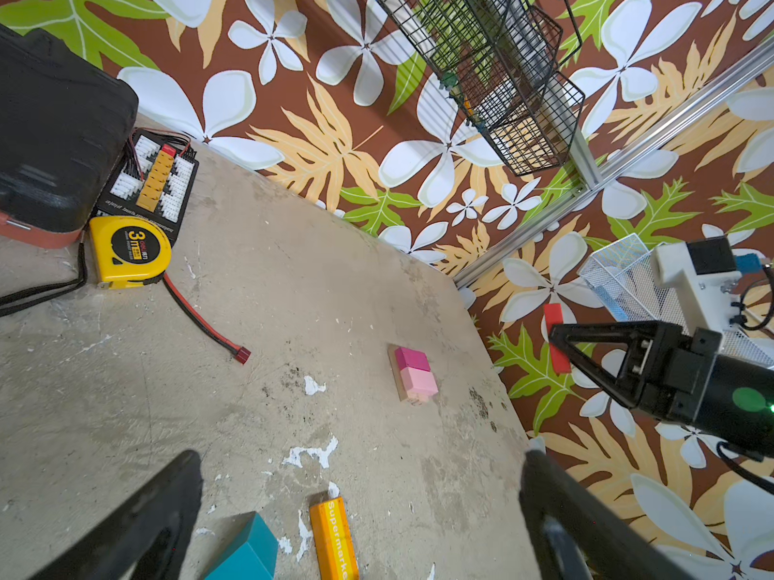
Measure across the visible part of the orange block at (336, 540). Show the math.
Real span ≈ 3.0 cm
Endpoints: (315, 545), (351, 538)
Span in pixels = √((351 − 315)² + (545 − 538)²) = 37 px
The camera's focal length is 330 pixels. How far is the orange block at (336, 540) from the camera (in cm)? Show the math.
Depth = focal length × real span ÷ span in pixels = 330 × 3.0 ÷ 37 = 26.8 cm
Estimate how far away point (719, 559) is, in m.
0.511
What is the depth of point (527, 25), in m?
0.446
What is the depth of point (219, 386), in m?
0.291
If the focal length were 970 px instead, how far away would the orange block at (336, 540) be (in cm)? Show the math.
Depth = focal length × real span ÷ span in pixels = 970 × 3.0 ÷ 37 = 78.6 cm
